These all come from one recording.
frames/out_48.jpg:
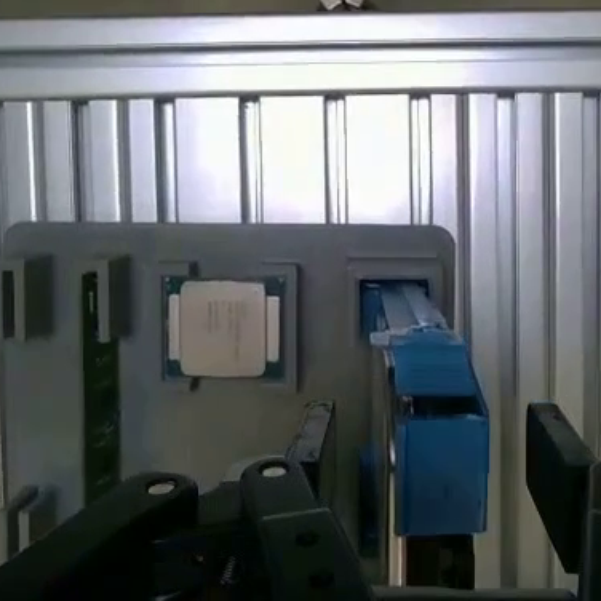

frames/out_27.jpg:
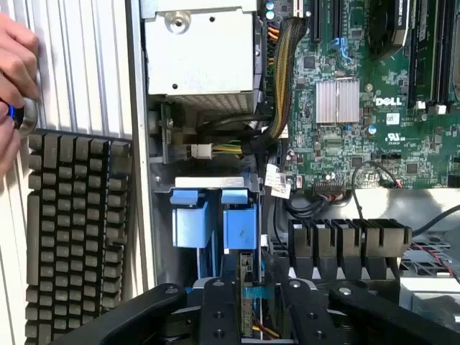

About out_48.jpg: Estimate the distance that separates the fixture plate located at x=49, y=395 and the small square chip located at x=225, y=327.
0.094 m
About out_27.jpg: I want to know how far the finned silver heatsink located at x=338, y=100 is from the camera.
0.294 m
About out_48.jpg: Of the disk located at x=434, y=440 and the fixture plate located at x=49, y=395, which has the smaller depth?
the disk
